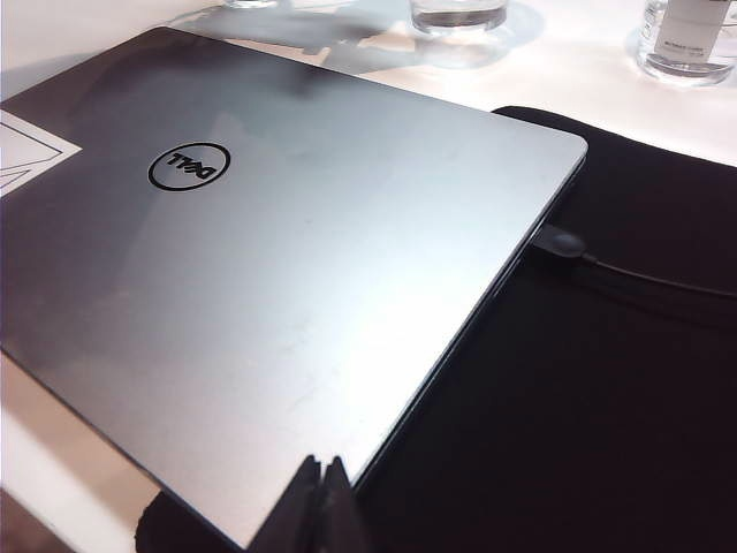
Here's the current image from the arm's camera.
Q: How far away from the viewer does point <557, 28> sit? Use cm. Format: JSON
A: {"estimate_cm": 39.7}
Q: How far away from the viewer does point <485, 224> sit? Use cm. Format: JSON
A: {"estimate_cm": 21.9}
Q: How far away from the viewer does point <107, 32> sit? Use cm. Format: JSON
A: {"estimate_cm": 43.9}
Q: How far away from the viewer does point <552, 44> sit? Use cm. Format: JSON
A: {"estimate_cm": 38.0}
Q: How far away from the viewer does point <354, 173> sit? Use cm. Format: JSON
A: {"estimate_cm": 24.9}
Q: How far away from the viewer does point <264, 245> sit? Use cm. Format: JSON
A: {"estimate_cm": 21.8}
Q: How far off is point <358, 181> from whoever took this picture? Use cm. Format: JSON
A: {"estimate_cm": 24.4}
